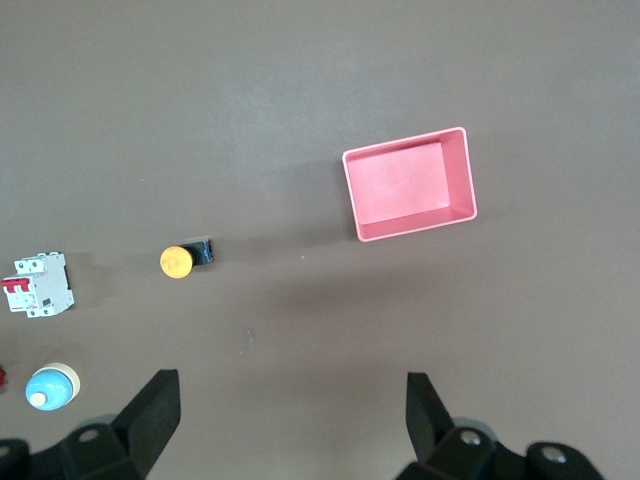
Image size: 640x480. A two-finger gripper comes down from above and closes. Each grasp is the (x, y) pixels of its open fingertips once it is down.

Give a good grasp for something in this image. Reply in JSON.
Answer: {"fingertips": [[34, 364], [75, 405]]}

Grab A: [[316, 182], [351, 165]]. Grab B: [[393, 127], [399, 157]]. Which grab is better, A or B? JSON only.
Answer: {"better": "B", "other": "off_balance"}

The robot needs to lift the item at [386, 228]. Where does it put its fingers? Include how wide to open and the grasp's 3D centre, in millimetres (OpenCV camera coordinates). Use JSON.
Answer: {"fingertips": [[418, 207], [424, 236]], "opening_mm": 39, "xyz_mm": [128, -25, 500]}

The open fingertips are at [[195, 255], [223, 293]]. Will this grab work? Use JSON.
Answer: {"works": false, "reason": "finger_hits_object"}

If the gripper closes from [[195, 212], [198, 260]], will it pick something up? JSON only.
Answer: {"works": false, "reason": "finger_hits_object"}

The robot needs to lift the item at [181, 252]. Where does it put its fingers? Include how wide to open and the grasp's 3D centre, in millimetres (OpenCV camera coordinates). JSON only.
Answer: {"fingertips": [[170, 238], [197, 277]], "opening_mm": 59, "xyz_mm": [-173, 20, 482]}

